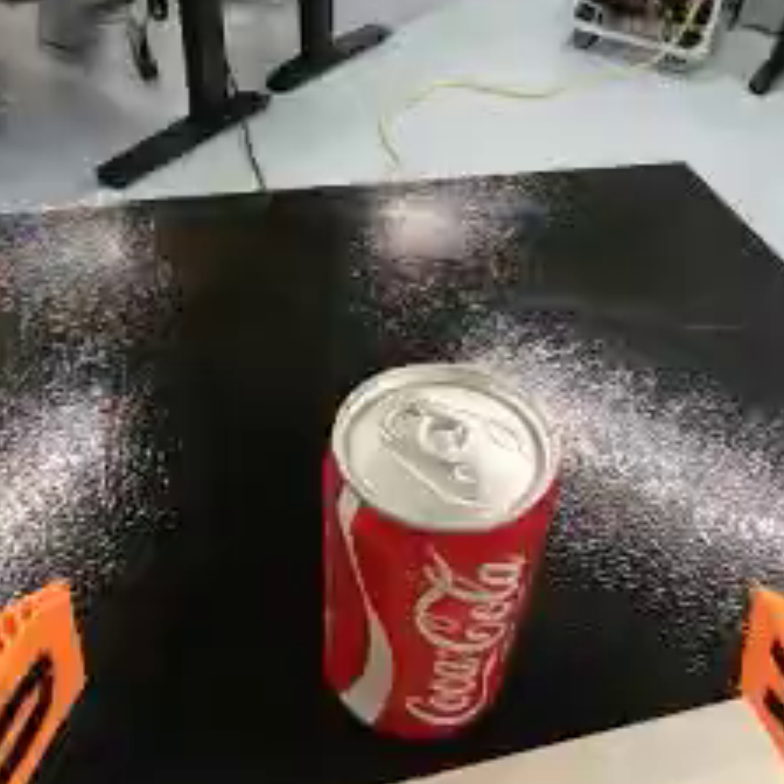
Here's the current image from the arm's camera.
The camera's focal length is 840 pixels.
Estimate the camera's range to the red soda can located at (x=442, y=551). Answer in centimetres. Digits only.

19.2

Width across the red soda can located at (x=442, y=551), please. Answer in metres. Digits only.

0.056

